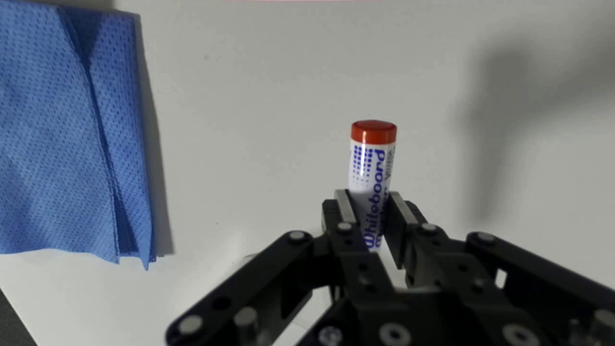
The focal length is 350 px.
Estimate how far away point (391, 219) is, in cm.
15.5
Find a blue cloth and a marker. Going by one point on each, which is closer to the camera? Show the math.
Blue cloth: at (75, 196), depth ~ 25.4 cm
Marker: at (372, 132), depth ~ 14.5 cm
Compare the depths: 14.5 < 25.4
Answer: marker
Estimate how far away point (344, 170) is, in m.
0.241
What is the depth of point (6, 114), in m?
0.220
